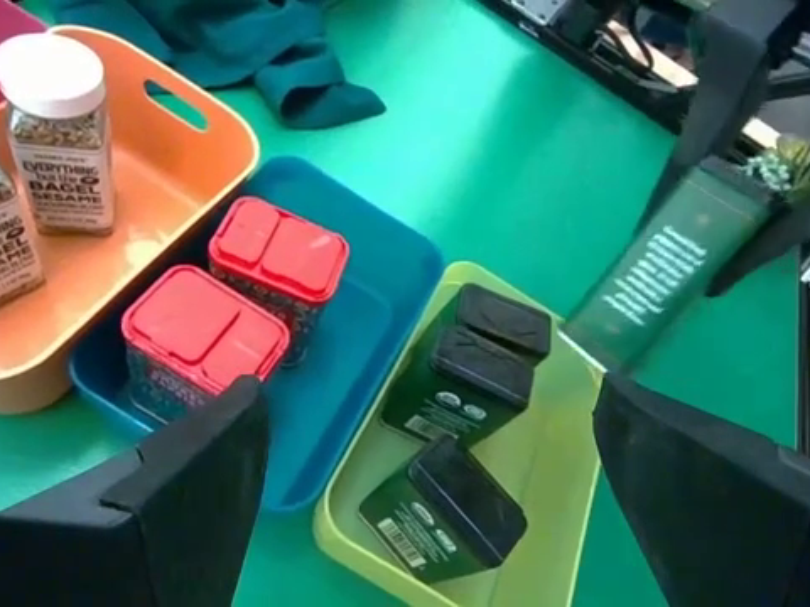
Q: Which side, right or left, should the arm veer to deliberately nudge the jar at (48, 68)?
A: left
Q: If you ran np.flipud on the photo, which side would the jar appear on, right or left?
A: left
